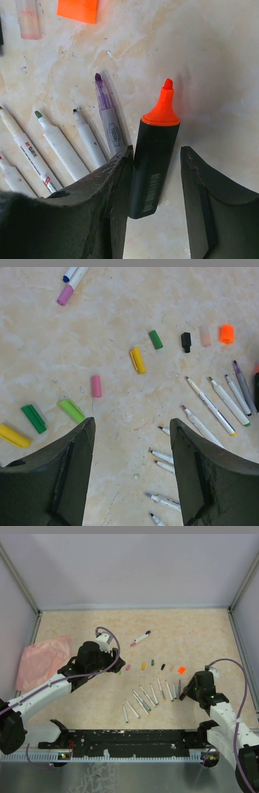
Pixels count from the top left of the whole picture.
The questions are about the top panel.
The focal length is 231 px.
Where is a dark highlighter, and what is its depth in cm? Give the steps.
Position in the image: (154, 171)
Opposite edges: (136, 145), (171, 154)
Apparent size = √((171 - 136)² + (154 - 145)²) = 36 px
True size ≈ 2.4 cm
Depth = focal length · true size / apparent size = 231 · 2.4 / 36 = 15.4 cm
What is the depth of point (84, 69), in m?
0.171
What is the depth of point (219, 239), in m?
0.062
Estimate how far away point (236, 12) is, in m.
0.128
